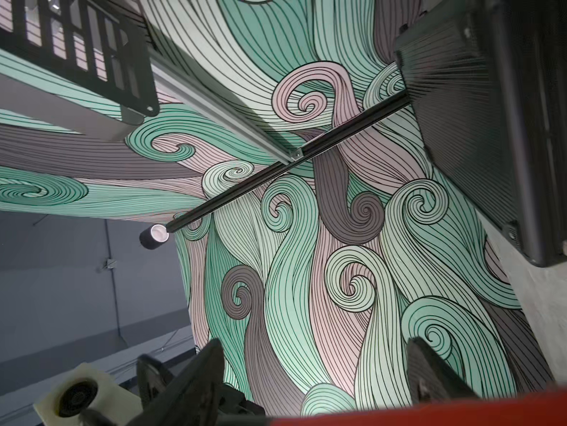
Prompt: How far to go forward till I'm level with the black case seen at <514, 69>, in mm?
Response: 107 mm

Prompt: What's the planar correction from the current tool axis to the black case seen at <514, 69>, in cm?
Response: Right 12.3 cm, up 9.5 cm

